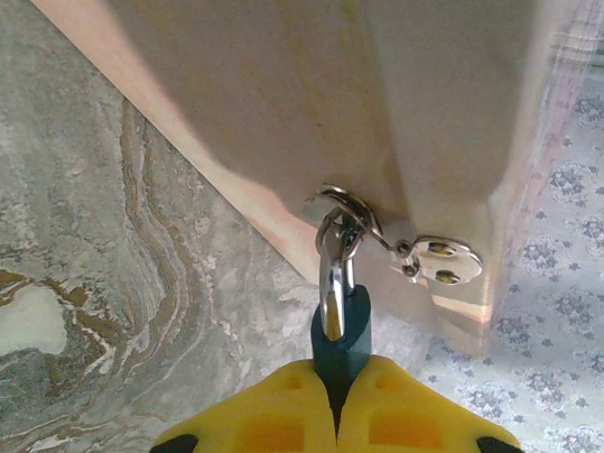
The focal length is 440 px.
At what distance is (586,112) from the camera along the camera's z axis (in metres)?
0.625

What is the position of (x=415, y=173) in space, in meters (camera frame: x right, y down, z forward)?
(0.020, -0.009, 0.075)

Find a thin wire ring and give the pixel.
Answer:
[353,209]

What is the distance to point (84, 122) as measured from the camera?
0.097 metres

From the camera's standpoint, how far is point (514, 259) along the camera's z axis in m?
0.641

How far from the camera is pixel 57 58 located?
0.088 metres

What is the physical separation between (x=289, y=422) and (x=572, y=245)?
668mm

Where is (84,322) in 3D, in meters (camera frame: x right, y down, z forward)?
(-0.055, 0.024, 0.114)

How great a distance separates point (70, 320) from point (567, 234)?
0.672 meters

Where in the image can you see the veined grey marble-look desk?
(55, 178)

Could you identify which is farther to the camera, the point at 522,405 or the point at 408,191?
the point at 522,405

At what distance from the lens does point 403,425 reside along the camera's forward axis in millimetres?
70

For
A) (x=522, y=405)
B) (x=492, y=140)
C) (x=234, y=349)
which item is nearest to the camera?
(x=492, y=140)

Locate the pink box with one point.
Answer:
(300,68)

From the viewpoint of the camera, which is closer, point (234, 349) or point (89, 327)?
point (89, 327)

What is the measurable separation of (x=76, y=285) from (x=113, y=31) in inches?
2.36

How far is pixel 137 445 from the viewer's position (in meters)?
0.147

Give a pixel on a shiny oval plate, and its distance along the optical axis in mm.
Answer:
(444,260), 97 mm

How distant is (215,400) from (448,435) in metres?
0.136

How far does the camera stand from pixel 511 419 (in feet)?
2.000

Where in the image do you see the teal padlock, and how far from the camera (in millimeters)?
(342, 341), 81 millimeters

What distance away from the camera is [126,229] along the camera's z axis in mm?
115
